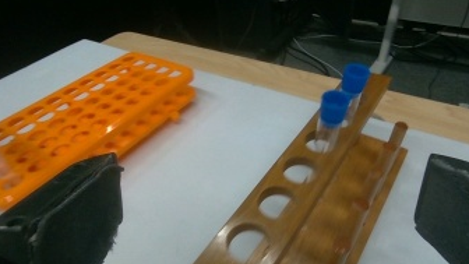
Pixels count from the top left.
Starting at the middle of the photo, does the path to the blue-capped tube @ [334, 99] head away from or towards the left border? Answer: Away from
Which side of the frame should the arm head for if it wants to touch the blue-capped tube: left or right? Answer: Right
